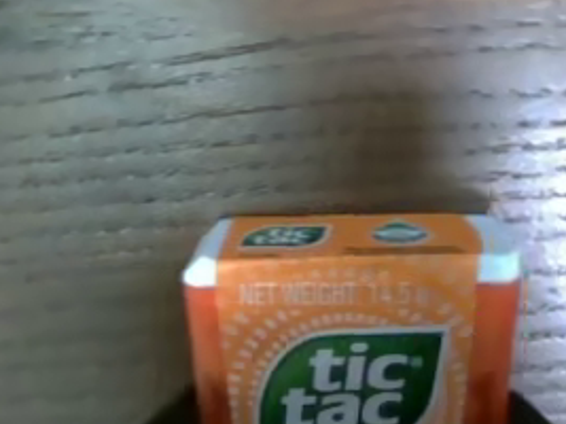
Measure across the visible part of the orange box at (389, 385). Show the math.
Actual span ≈ 3.6 cm
Opposite edges: (198, 385), (507, 385)
Apparent span = 507 - 198 = 309 px
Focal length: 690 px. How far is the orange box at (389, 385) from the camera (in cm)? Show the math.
Distance from the camera = focal length · actual span / apparent span = 690 · 3.6 / 309 = 8.0 cm
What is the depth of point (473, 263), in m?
0.076
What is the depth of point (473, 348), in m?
0.078
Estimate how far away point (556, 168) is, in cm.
9.1
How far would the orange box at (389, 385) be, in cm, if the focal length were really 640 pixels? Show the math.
Distance from the camera = focal length · actual span / apparent span = 640 · 3.6 / 309 = 7.5 cm
